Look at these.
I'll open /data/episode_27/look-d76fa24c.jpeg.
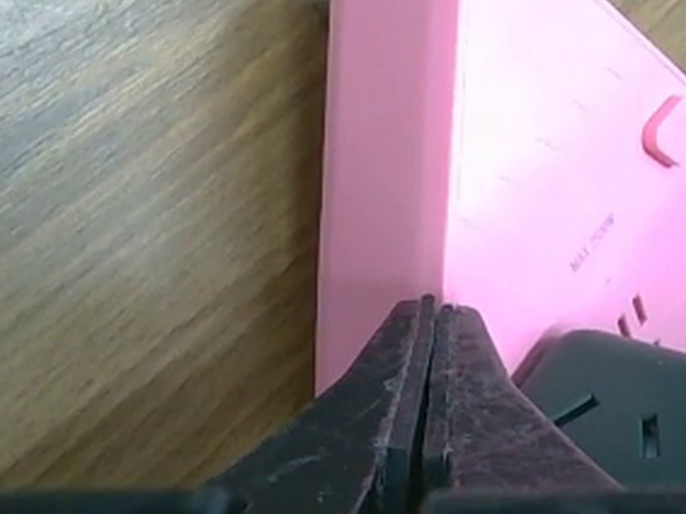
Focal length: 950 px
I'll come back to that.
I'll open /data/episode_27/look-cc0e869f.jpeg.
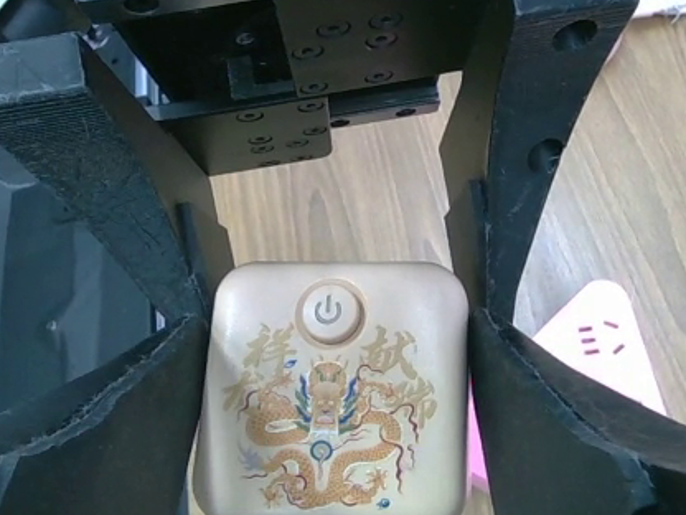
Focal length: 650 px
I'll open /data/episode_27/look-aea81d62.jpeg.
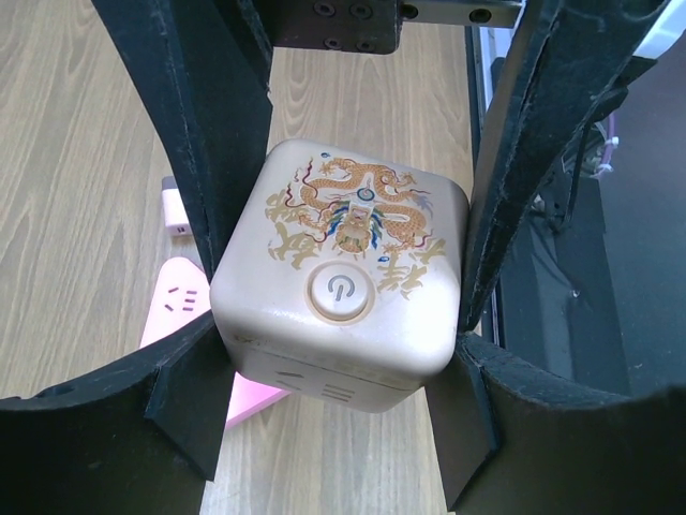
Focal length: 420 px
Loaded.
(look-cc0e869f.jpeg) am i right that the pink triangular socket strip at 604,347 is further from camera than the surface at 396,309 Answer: yes
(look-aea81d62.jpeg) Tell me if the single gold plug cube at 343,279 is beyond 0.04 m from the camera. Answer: yes
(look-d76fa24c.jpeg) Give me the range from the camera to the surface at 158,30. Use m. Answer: Roughly 0.169 m.
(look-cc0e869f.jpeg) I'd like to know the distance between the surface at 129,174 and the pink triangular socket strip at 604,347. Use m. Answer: Roughly 0.285 m in a straight line.
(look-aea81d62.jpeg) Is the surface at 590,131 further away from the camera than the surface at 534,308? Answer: yes
